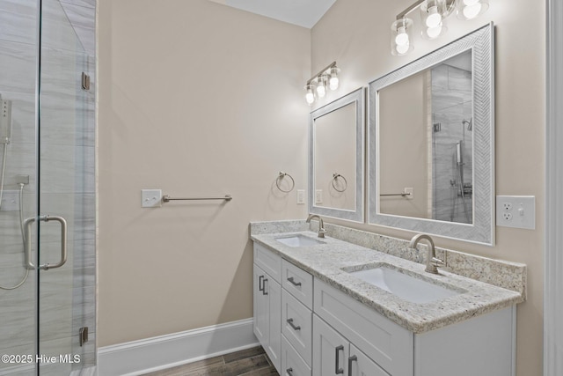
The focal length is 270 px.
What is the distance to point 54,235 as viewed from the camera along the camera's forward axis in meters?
1.37

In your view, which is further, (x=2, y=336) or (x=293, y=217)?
(x=293, y=217)

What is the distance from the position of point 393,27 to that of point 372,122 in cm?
51

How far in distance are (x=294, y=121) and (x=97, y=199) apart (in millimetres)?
1562

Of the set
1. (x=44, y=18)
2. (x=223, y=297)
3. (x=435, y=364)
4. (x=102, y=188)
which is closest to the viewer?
(x=435, y=364)

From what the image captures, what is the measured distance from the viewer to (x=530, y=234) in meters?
0.96

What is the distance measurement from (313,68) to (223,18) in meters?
0.83

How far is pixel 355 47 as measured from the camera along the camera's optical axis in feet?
6.04

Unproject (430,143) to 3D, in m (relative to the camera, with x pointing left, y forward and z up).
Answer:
(-0.75, 1.35, 0.23)

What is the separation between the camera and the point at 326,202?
2.14 meters

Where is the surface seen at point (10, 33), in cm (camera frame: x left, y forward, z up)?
(123, 122, 70)

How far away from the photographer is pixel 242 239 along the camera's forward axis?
6.98 ft

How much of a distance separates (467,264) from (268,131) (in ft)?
5.29

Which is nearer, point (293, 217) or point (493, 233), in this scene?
point (493, 233)

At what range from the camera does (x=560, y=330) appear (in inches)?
33.7

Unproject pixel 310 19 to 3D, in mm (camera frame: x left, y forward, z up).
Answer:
(-247, 2260, 1409)

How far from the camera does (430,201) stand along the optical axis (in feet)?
4.39

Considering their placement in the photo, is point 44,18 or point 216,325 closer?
point 44,18

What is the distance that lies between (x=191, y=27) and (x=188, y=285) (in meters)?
1.89

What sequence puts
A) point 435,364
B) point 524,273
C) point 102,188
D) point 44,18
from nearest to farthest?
point 435,364 < point 524,273 < point 44,18 < point 102,188

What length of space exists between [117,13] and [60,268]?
1.62 metres

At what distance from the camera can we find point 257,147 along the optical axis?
2182mm

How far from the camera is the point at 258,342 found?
84.3 inches
